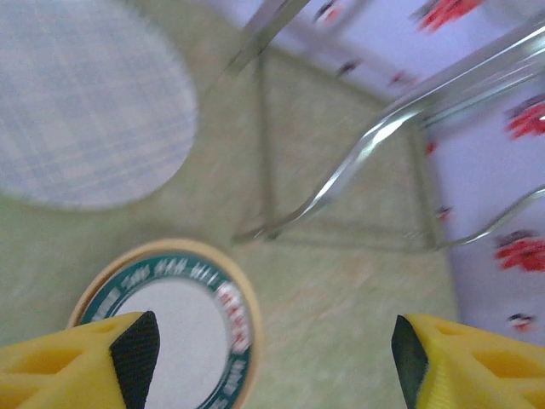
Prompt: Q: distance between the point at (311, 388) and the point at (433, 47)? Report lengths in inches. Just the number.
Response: 24.4

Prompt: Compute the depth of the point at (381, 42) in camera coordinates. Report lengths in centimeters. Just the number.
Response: 60.0

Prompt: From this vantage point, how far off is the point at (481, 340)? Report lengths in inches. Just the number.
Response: 2.8

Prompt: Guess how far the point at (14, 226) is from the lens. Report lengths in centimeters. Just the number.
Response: 29.9

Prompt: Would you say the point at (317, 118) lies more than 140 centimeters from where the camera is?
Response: no

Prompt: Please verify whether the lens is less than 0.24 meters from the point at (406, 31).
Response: no

